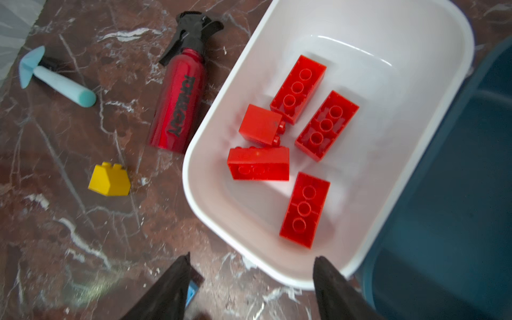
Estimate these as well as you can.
(1) Suppose the dark teal tub at (456, 194) moved straight down the image without any sideways drift. Would it end up in the right half of the frame?
Solution: yes
(2) Which side of the frame should the arm head for if it wants to touch the white tub at (388, 166): left or right?
Solution: right
(3) If I flick the dark teal tub at (456, 194) sideways toward whichever left-or-right border of the image is farthest, does it go left or right?
Solution: left
